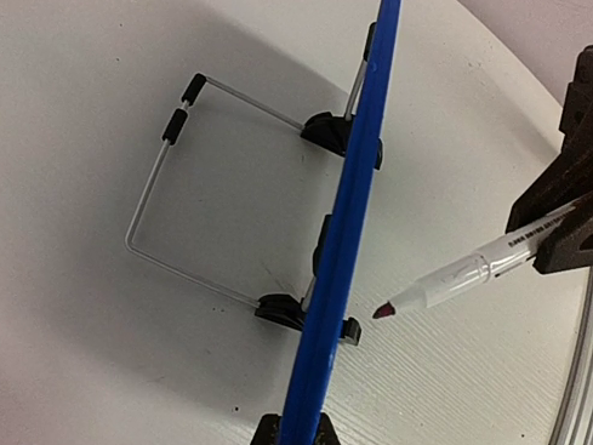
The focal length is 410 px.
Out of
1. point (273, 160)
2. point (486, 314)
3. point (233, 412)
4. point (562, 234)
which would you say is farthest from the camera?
point (486, 314)

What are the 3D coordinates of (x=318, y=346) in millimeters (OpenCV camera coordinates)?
(4, 21, 67)

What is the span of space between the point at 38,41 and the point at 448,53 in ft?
1.576

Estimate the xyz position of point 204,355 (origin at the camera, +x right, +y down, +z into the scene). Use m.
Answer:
(-0.059, 0.085, 0.251)

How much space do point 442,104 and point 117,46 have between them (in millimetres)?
348

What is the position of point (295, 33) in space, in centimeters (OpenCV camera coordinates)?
(-0.1, -19.4, 39.4)

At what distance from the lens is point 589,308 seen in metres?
0.422

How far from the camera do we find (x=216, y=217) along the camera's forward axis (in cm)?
29.0

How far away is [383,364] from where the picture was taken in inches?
11.63

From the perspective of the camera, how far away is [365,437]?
10.56 inches

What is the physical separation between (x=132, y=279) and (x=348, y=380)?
165 millimetres

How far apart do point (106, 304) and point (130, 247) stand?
0.041 meters

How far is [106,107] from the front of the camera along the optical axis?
0.287 metres

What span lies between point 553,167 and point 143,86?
0.296m

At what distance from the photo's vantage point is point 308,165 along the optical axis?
0.336m

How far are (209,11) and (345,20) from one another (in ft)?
0.528

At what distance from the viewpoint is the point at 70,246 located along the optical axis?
9.54 inches

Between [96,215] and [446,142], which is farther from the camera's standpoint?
[446,142]

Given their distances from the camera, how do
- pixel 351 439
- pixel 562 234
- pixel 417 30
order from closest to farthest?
pixel 562 234, pixel 351 439, pixel 417 30

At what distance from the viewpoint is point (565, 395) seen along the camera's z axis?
14.09 inches

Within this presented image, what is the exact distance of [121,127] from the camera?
0.939 ft

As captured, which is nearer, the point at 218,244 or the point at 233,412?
the point at 233,412

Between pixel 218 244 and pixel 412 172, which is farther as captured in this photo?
pixel 412 172
